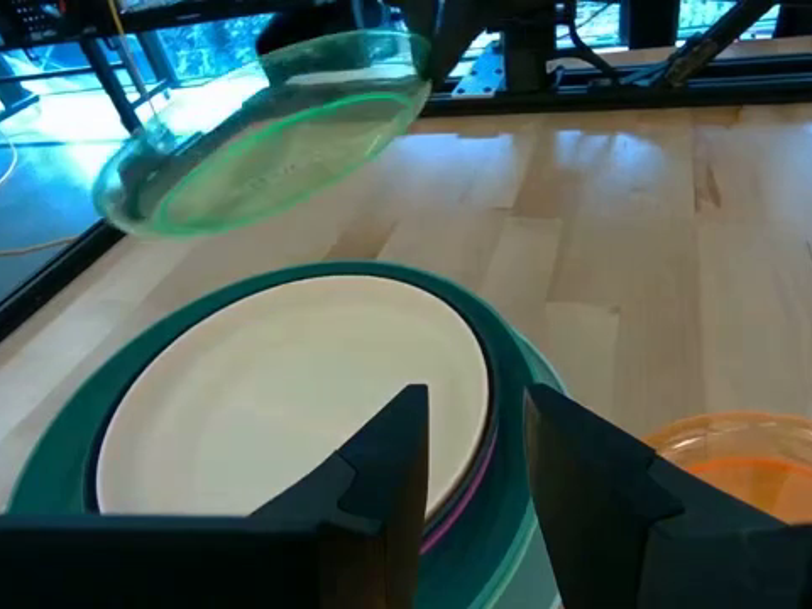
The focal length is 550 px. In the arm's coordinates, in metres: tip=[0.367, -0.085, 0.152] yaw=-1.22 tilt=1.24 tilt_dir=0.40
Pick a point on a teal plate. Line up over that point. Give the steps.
Teal plate: at (482, 567)
Going straight down, the gripper lands: below the picture
Gap right in the picture ≈ -0.005 m
Gap up in the picture ≈ 0.019 m
Picture right, in the arm's axes = (cos(yaw), sin(yaw)) = (cos(-1.22), sin(-1.22)) = (0.344, -0.939)
Picture up, in the arm's axes = (-sin(yaw), cos(yaw)) = (0.939, 0.344)
Move = gap right × picture right + gap up × picture up = -0.005 × (0.344, -0.939) + 0.019 × (0.939, 0.344) = (0.016, 0.011) m
New position = tip + move = (0.367, -0.085) + (0.016, 0.011) = (0.383, -0.074) m
Distance to move = √(0.016² + 0.011²) = 0.019 m
Lined up already (within 0.02 m)? 0.019 < 0.02, so yes
